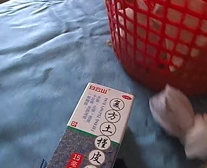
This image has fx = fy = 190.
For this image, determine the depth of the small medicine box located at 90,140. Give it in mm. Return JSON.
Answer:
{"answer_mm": 102}
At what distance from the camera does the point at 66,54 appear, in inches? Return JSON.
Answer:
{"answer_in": 8.2}
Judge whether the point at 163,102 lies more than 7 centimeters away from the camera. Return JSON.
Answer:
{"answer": true}
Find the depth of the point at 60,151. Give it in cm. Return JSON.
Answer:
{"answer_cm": 9.7}
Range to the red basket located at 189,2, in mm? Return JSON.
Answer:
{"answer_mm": 92}
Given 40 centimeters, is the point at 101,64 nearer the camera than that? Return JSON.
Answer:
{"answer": true}
